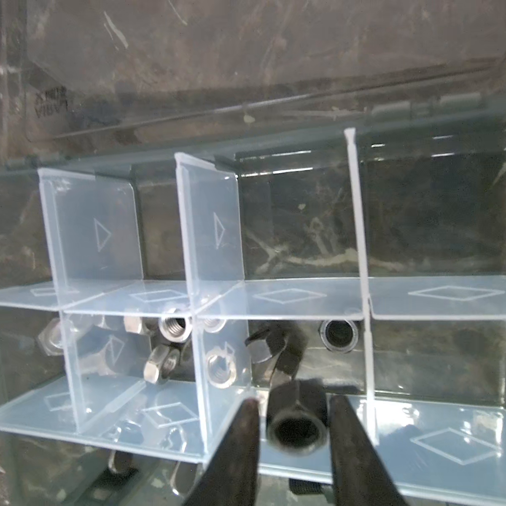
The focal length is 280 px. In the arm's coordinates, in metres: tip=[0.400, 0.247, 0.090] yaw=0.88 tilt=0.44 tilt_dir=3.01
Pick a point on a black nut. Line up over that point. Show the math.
Black nut: pixel (295, 427)
Going straight down, the gripper lands at: (295, 413)
Error right in the image ≈ -0.001 m
Error up in the image ≈ -0.006 m
Image right, in the arm's axes = (cos(yaw), sin(yaw)) = (cos(0.88), sin(0.88)) = (0.637, 0.771)
Image up, in the arm's axes = (-sin(yaw), cos(yaw)) = (-0.771, 0.637)
Move = error right · image right + error up · image up = -0.001 · (0.637, 0.771) + (-0.006) · (-0.771, 0.637) = (0.004, -0.005) m
New position = tip + move = (0.400, 0.247) + (0.004, -0.005) = (0.404, 0.242) m
Distance to move = √(0.004² + (-0.005)²) = 0.006 m
Lined up before the move (within 0.02 m)? 0.006 < 0.02, so yes
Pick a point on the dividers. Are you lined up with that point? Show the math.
Dividers: pixel (362, 263)
Going straight down, the gripper lands at: (295, 413)
Error right in the image ≈ 0.020 m
Error up in the image ≈ 0.046 m
Image right, in the arm's axes = (cos(yaw), sin(yaw)) = (cos(0.88), sin(0.88)) = (0.637, 0.771)
Image up, in the arm's axes = (-sin(yaw), cos(yaw)) = (-0.771, 0.637)
Move = error right · image right + error up · image up = 0.020 · (0.637, 0.771) + 0.046 · (-0.771, 0.637) = (-0.023, 0.045) m
New position = tip + move = (0.400, 0.247) + (-0.023, 0.045) = (0.377, 0.292) m
Distance to move = √((-0.023)² + 0.045²) = 0.051 m
Lined up (within 0.02 m)? 0.051 ≥ 0.02, so no
